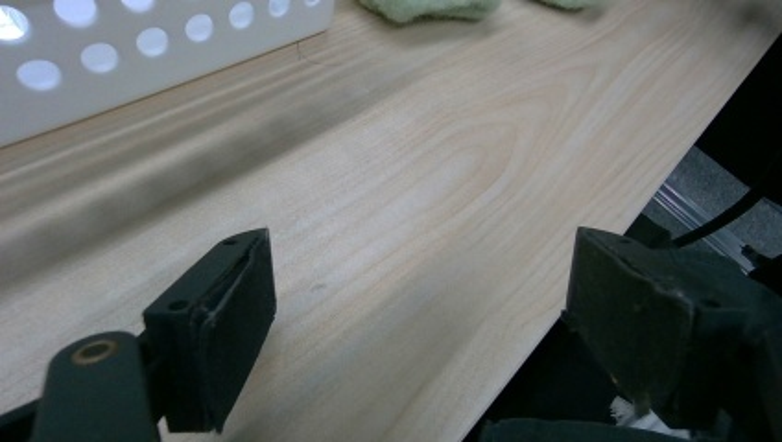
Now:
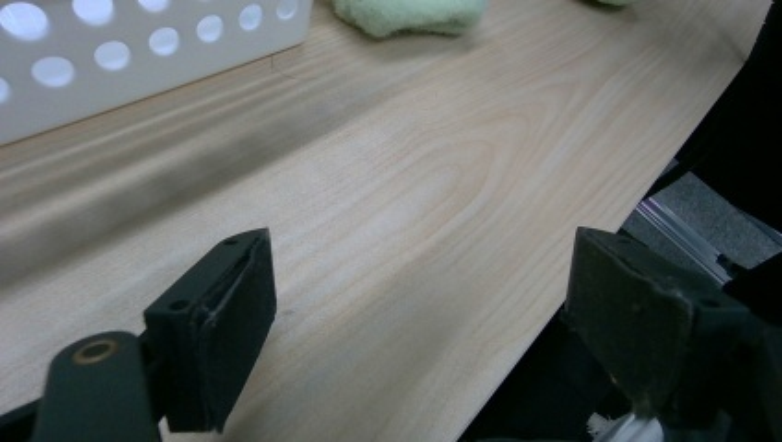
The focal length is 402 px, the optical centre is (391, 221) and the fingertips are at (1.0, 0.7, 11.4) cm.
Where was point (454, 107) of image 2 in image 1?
[477, 90]
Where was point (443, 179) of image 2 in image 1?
[467, 159]
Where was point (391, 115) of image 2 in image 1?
[415, 98]
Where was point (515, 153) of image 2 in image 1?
[538, 134]
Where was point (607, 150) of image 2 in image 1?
[631, 130]
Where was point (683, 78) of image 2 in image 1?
[708, 58]
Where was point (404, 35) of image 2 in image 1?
[426, 21]
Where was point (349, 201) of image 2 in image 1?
[377, 181]
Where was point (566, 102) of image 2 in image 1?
[589, 83]
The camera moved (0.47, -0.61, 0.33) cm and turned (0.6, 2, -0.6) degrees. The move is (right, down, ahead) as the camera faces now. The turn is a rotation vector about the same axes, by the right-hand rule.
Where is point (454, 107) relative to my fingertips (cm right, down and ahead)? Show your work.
Same point in image 1: (477, 90)
Lens distortion: small
Corrected for the turn = (477, 90) rotated by (-0.6, -2, 0.6) degrees = (463, 96)
Shift in y = 96 - 107 = -11 px
Pixels from centre = 96 - 221 = -125 px
Depth = (focal length * move down - pixels from centre * move ahead) / shift = (402 * (-0.61) - (-125) * 0.33) / (-11) = (-245.22 - (-41.25)) / (-11) = -203.97 / (-11) = 18.5 cm
Right of the camera = (x - centre x) * depth / focal length = (454 - 391) * 18.5 / 402 = 2.9 cm
Down from the camera = (y - centre y) * depth / focal length = (107 - 221) * 18.5 / 402 = -5.2 cm
Offset = (right, down, depth) - fingertips = (2.9, -5.2, 18.5) - (1.0, 0.7, 11.4) = (1.9, -5.9, 7.1) cm
If I closed now, would that point be between the fingertips? no
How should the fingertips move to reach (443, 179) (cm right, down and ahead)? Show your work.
Same point in image 1: (467, 159)
Lens distortion: small
Corrected for the turn = (467, 159) rotated by (-0.6, -2, 0.6) degrees = (453, 164)
Shift in y = 164 - 179 = -15 px
Pixels from centre = 164 - 221 = -57 px
Depth = (focal length * move down - pixels from centre * move ahead) / shift = (402 * (-0.61) - (-57) * 0.33) / (-15) = (-245.22 - (-18.81)) / (-15) = -226.41 / (-15) = 15.1 cm
Right of the camera = (x - centre x) * depth / focal length = (443 - 391) * 15.1 / 402 = 2.0 cm
Down from the camera = (y - centre y) * depth / focal length = (179 - 221) * 15.1 / 402 = -1.6 cm
Offset = (right, down, depth) - fingertips = (2.0, -1.6, 15.1) - (1.0, 0.7, 11.4) = (1.0, -2.3, 3.7) cm
If I closed now, would that point be between the fingertips? no
